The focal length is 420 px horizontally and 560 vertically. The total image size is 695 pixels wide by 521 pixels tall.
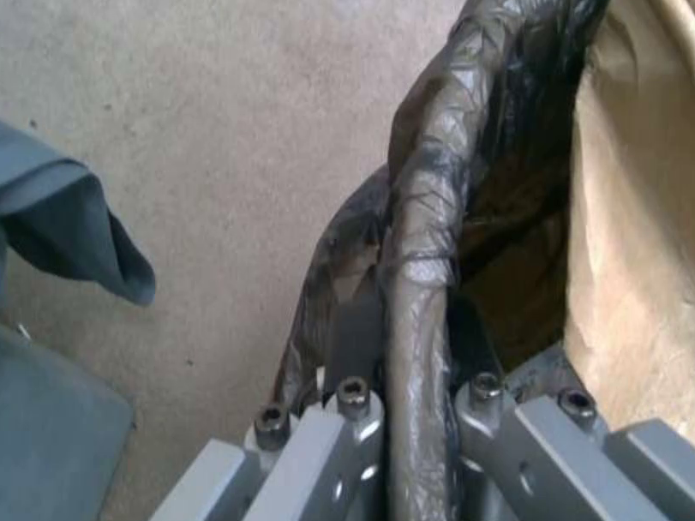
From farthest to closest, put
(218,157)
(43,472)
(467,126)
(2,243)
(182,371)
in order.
(218,157) > (182,371) > (43,472) > (2,243) > (467,126)

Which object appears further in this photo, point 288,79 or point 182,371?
point 288,79

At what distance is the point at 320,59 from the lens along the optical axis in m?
0.49

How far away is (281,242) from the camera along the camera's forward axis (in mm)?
431

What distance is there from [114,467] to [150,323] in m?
0.10

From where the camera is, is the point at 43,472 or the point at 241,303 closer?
the point at 43,472

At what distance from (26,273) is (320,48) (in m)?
0.35

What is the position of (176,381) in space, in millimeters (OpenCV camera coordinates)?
(-159, 85, 391)

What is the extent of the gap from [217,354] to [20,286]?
0.20 m

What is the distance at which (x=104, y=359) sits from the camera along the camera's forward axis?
391 millimetres

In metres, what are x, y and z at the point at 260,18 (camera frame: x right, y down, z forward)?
(-0.103, -0.217, 0.510)

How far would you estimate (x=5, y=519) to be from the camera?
243mm

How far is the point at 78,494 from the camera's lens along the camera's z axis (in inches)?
11.98

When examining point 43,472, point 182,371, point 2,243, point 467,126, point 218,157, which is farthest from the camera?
point 218,157

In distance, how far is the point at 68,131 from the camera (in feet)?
1.54

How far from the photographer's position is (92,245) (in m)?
0.23

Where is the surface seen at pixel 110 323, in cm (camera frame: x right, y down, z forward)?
(-22.5, 4.5, 40.2)

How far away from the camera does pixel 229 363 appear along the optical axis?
1.300 feet

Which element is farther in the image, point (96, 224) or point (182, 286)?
point (182, 286)

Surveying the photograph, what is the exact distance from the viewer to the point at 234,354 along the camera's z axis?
0.40m

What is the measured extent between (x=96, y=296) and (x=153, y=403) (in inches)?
3.98

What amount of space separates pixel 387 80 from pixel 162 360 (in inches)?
12.91

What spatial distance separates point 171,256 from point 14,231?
19.0 centimetres
